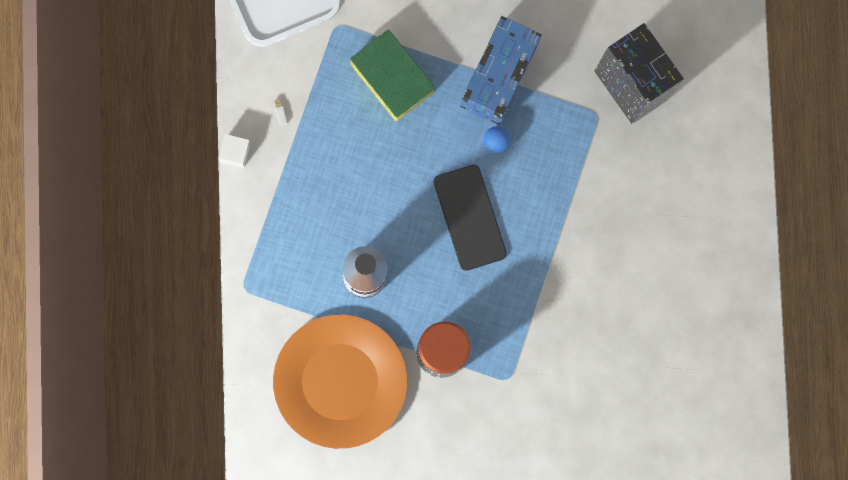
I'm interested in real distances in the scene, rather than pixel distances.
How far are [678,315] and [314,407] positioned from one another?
1.812ft

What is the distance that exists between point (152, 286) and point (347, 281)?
2.960 feet

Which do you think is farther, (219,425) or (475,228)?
(219,425)

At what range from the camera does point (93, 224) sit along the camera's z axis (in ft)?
12.299

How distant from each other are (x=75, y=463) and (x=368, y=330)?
1.870 feet

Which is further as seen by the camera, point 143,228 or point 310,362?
point 143,228

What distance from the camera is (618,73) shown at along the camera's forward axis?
3.102 meters

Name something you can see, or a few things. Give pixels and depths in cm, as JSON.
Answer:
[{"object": "box", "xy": [500, 70], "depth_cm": 314.9}]

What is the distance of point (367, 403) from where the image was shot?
3156mm

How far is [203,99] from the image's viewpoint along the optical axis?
3926 millimetres

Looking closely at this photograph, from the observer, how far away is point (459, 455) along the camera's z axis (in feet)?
10.356

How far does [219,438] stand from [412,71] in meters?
0.963

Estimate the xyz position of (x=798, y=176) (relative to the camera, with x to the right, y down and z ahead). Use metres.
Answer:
(0.683, -0.116, 3.947)

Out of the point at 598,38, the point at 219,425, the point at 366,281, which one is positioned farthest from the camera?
the point at 219,425

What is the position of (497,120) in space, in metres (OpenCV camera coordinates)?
(0.108, -0.176, 3.189)

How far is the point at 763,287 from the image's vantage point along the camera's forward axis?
3203mm

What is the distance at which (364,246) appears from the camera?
306.7 cm

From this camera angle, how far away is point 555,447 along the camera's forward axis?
316.3 centimetres
